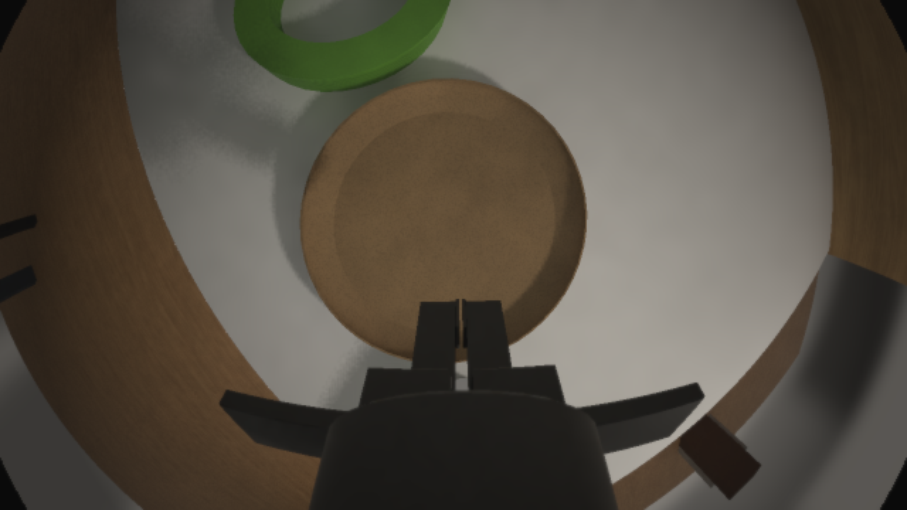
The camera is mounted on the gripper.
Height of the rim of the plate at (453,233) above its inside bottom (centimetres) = 1.1
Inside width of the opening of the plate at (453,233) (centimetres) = 15.0
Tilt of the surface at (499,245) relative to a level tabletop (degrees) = 0
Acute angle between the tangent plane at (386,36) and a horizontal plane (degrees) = 0
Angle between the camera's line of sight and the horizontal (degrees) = 72
